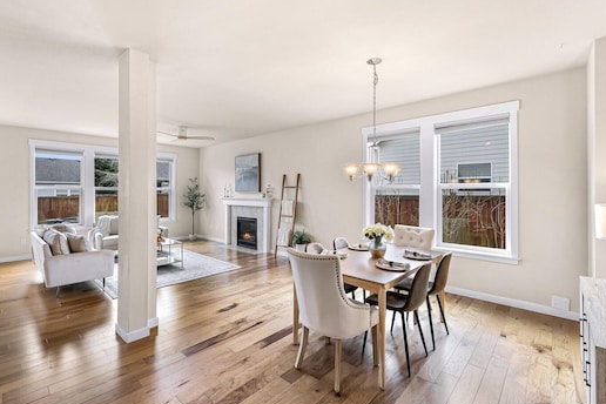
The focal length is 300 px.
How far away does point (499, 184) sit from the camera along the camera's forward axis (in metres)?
3.74

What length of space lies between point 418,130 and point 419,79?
1038mm

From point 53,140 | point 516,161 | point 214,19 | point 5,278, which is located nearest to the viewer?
point 214,19

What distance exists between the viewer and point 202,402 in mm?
1965

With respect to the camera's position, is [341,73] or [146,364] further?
[341,73]

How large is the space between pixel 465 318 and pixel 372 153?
2.54 metres

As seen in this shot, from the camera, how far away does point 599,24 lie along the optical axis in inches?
92.7

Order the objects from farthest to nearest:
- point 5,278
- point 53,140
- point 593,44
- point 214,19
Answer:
point 53,140 → point 5,278 → point 593,44 → point 214,19

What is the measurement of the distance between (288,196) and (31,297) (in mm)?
4192

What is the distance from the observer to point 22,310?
3.27 m

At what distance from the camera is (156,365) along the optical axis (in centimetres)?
233

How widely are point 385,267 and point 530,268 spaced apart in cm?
222

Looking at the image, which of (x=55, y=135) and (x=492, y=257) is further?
(x=55, y=135)

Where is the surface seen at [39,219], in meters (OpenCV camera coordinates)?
(-5.44, 0.34, 5.87)

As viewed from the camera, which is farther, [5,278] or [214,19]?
[5,278]

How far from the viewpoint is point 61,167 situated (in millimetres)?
6089

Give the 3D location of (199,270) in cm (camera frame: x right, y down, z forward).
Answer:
(-177, 115, 496)

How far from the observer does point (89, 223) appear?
640 cm

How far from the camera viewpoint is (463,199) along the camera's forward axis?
4.04 meters

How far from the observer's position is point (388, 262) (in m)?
2.57

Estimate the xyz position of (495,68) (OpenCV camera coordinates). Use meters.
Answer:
(2.01, -1.41, 3.15)

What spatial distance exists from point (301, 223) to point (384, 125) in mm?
2428

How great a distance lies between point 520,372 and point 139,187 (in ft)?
11.5
